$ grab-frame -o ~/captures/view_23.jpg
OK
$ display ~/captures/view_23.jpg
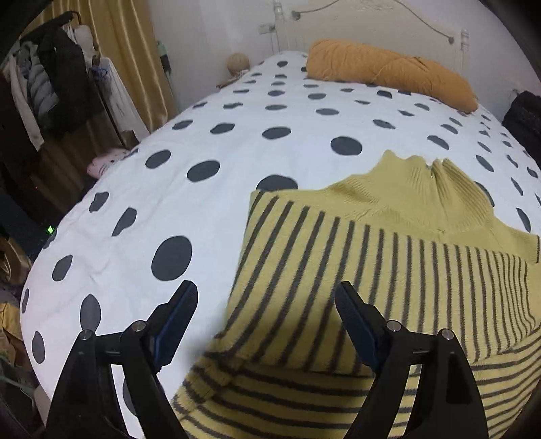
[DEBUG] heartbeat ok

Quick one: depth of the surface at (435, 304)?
roughly 5 in
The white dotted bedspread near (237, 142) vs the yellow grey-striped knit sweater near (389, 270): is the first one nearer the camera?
nope
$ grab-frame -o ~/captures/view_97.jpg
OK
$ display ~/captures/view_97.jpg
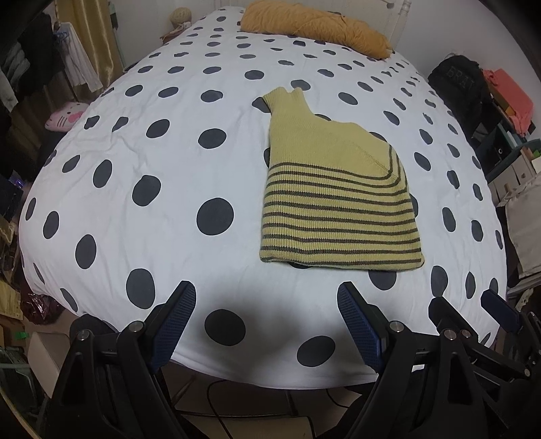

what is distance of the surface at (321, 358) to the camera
roughly 11 in
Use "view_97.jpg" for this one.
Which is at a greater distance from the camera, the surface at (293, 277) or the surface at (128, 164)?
the surface at (128, 164)
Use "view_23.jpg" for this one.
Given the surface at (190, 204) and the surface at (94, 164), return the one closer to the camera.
the surface at (190, 204)
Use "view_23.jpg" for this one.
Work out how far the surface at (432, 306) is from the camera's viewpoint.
roughly 5 in
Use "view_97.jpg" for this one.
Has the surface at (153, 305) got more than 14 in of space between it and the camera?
nope
